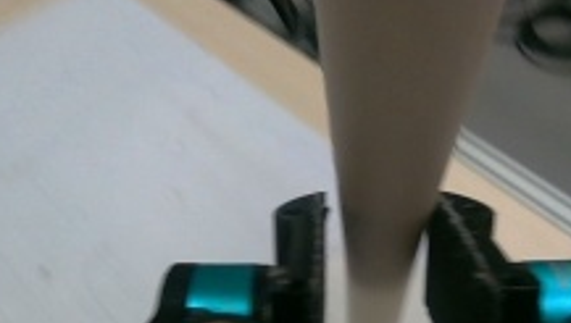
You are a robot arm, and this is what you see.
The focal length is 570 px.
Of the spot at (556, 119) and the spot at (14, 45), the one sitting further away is the spot at (556, 119).
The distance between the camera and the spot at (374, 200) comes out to 3.7 in.
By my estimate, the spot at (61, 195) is 19.5 in from the camera.
